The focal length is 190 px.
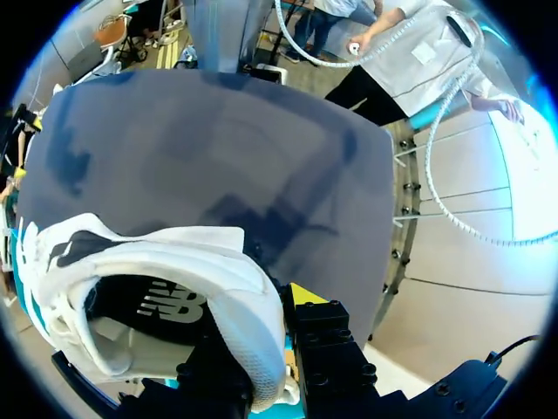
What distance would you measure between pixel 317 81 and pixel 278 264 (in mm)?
1791

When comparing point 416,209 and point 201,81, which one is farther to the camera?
point 416,209

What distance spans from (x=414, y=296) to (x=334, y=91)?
166.0cm

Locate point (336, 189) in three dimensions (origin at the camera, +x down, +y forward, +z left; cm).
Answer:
(-6.5, 48.1, -16.2)

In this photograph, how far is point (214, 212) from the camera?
1.299 ft

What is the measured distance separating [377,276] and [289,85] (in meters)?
1.603

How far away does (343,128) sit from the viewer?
50.9 centimetres

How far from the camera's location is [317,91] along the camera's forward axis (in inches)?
56.25

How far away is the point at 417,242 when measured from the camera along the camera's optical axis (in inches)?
55.64

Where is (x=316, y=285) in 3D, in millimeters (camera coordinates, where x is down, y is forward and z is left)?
(186, 444, -102)

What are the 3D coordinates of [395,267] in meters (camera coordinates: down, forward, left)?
(0.524, 1.475, -1.148)

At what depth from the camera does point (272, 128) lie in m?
0.449

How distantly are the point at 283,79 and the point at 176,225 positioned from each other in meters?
1.074

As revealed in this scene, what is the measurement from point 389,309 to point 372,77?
1802 mm

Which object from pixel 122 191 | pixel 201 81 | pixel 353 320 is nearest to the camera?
pixel 122 191

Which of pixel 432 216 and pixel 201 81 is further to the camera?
pixel 432 216

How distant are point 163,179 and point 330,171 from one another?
427 millimetres

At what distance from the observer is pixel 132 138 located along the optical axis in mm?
349

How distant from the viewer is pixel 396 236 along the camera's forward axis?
1516 mm

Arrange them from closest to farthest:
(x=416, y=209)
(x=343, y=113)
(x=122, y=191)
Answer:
1. (x=122, y=191)
2. (x=343, y=113)
3. (x=416, y=209)

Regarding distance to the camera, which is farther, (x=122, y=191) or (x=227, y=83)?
(x=227, y=83)

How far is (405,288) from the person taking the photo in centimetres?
128.7

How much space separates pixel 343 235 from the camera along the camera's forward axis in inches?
18.73
